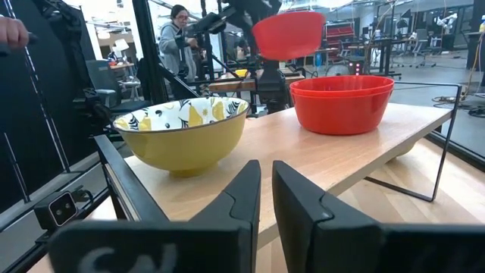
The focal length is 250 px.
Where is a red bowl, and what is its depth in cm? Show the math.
Position in the image: (330, 116)
Edges: (296, 114), (383, 112)
Size in the image = √((383 − 296)² + (114 − 112)²) = 87 px
Real size ≈ 9.6 cm
Depth = focal length × real size / size in the image = 250 × 9.6 / 87 = 27.6 cm
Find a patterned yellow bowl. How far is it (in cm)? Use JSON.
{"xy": [180, 133], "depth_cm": 17.0}
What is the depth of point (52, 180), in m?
2.201
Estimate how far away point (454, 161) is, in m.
0.478
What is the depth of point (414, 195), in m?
0.395
